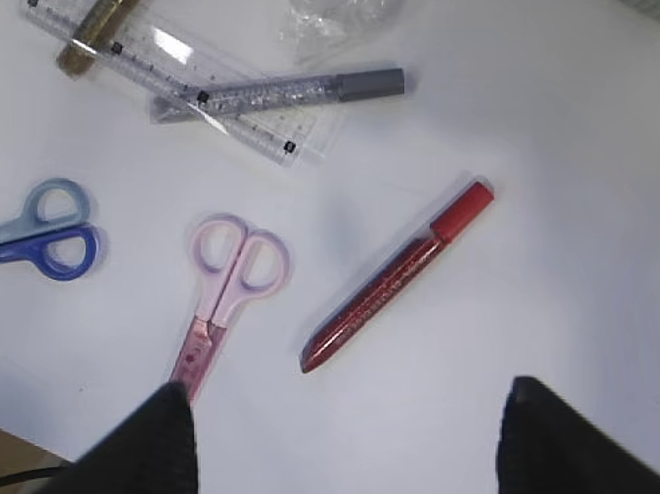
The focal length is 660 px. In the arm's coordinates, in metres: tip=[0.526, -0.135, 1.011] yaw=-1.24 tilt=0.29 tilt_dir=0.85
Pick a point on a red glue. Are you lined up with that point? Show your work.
Red glue: at (392, 277)
Spot straight below the gripper: (398, 236)
Error right in the image: about -0.001 m
Error up in the image: about -0.020 m
Image right, in the arm's axes = (cos(yaw), sin(yaw)) = (cos(-1.24), sin(-1.24)) = (0.325, -0.946)
Image up, in the arm's axes = (-sin(yaw), cos(yaw)) = (0.946, 0.325)
Move = error right * image right + error up * image up = -0.001 * (0.325, -0.946) + (-0.020) * (0.946, 0.325) = (-0.019, -0.006) m
Target = tip + move = (0.526, -0.135) + (-0.019, -0.006) = (0.507, -0.141) m
Length of the move = sqrt((-0.019)^2 + (-0.006)^2) = 0.01992 m
Lined up (within 0.02 m)? 0.01992 < 0.02, so yes
